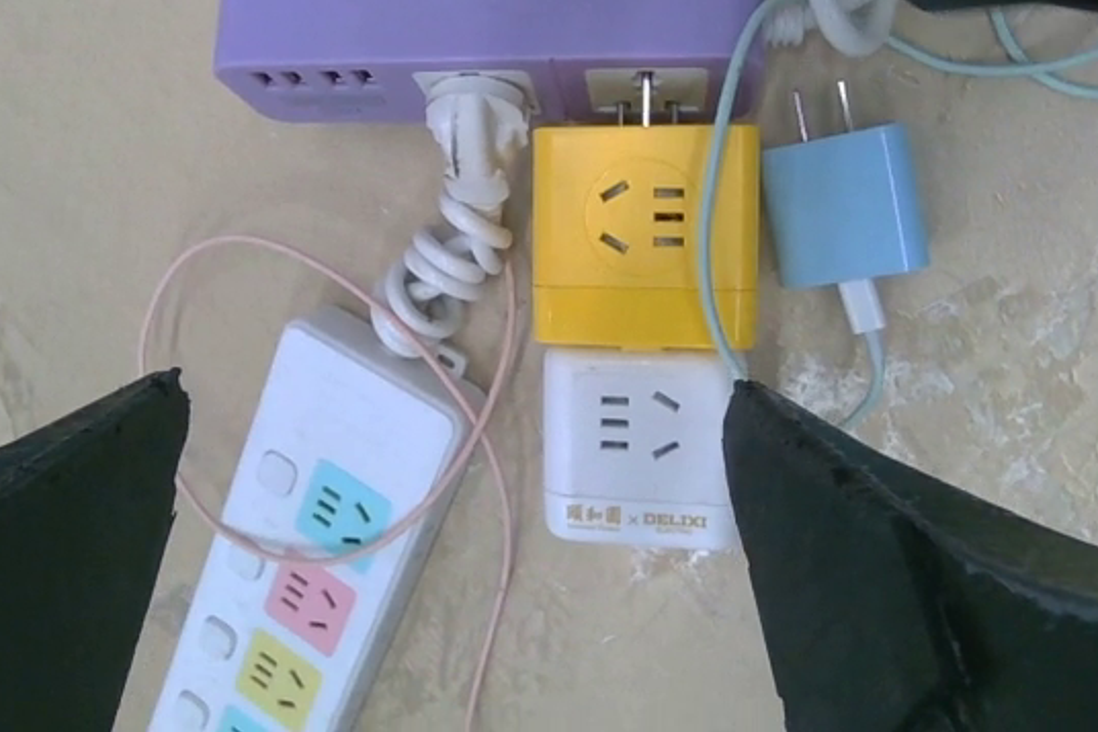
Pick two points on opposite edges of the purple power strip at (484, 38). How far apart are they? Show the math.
True size ≈ 14.5 cm
Endpoints: (217, 44), (737, 34)
Size in pixels = √((737 − 217)² + (44 − 34)²) = 520 px
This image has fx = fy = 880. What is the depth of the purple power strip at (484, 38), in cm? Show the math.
Distance from the camera = focal length × true size ÷ size in pixels = 880 × 14.5 ÷ 520 = 24.5 cm
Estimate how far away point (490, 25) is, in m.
0.24
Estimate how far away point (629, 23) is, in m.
0.23
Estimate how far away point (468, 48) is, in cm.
24.0
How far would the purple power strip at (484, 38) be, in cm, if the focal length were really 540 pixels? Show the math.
Distance from the camera = focal length × true size ÷ size in pixels = 540 × 14.5 ÷ 520 = 15.1 cm
